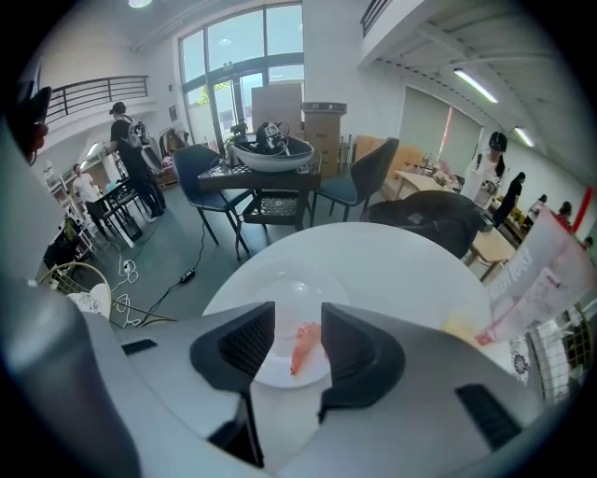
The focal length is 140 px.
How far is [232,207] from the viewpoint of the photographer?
0.87 m

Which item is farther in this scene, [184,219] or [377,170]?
[184,219]

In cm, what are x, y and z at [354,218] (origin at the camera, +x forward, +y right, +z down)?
(154.1, 64.1, -19.3)

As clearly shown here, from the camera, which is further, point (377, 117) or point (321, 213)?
point (377, 117)

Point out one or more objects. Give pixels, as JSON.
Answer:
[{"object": "pale plate", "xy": [281, 292]}]

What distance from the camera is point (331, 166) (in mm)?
2301

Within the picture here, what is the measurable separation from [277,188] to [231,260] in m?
0.74

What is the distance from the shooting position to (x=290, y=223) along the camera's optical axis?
854 millimetres

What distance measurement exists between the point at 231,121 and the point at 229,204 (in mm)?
3976

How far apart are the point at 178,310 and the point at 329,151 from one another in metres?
2.73

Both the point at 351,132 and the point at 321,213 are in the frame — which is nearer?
the point at 321,213

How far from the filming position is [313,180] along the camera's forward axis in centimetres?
53.5

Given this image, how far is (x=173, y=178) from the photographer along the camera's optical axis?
2.64m

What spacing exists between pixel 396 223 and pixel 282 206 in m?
0.73

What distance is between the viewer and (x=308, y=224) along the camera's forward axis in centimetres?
138.2

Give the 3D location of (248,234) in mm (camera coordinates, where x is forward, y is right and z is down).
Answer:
(1288, -477, -9)

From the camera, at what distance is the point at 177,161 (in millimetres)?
735

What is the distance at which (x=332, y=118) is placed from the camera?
176.6 cm
